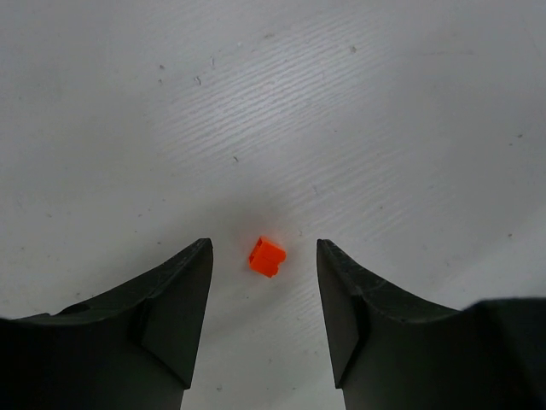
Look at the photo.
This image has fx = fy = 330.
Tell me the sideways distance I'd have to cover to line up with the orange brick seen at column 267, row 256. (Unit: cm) right 0.2 cm
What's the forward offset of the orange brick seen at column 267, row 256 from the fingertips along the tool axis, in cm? roughly 0.8 cm
